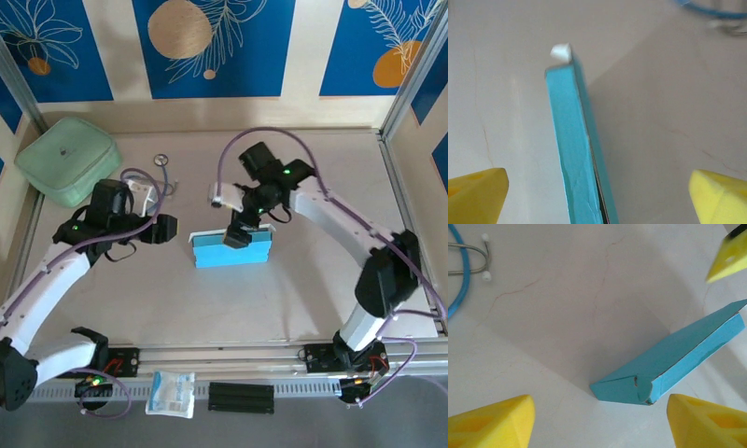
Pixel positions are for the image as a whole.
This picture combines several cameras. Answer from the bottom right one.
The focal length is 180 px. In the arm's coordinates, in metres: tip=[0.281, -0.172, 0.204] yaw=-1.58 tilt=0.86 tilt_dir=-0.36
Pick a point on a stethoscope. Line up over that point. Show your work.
Stethoscope: pixel (466, 266)
Going straight down, the gripper lands at: (551, 402)
Error right in the image ≈ -0.135 m
Error up in the image ≈ 0.185 m
Image right, in the arm's axes = (cos(yaw), sin(yaw)) = (cos(-1.58), sin(-1.58)) = (-0.009, -1.000)
Image up, in the arm's axes = (-sin(yaw), cos(yaw)) = (1.000, -0.009)
Move = error right × image right + error up × image up = -0.135 × (-0.009, -1.000) + 0.185 × (1.000, -0.009) = (0.186, 0.133) m
New position = tip + move = (0.281, -0.172) + (0.186, 0.133) = (0.467, -0.039) m
Length of the move = √(0.186² + 0.133²) = 0.229 m
Lined up already (within 0.02 m)? 0.229 ≥ 0.02, so no
